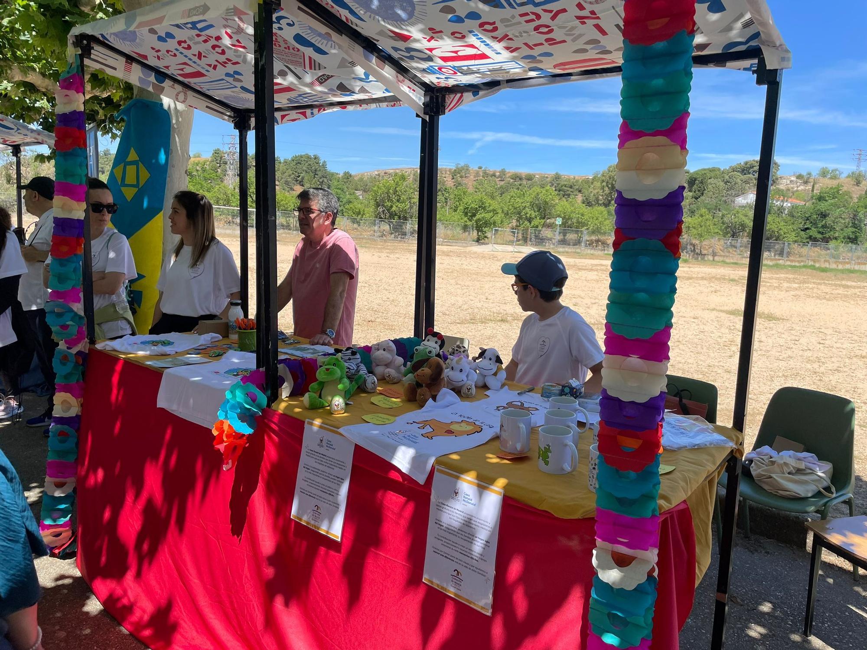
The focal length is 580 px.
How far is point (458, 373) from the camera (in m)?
2.369
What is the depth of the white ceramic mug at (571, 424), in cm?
180.7
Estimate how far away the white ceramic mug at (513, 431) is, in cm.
173.6
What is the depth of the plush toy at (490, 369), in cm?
250.8
